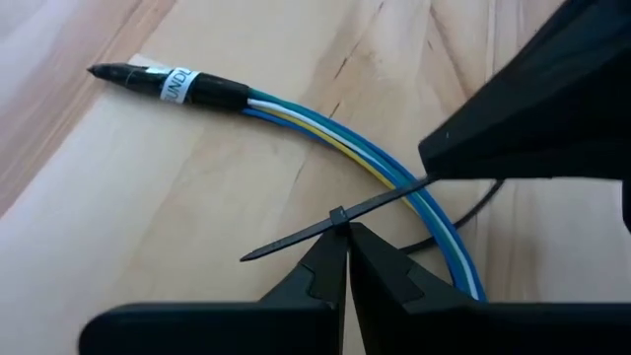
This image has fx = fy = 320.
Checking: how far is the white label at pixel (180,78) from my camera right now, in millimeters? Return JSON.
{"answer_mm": 145}
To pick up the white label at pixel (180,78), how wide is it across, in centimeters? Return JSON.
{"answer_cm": 1.1}
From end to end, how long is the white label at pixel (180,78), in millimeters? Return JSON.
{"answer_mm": 17}
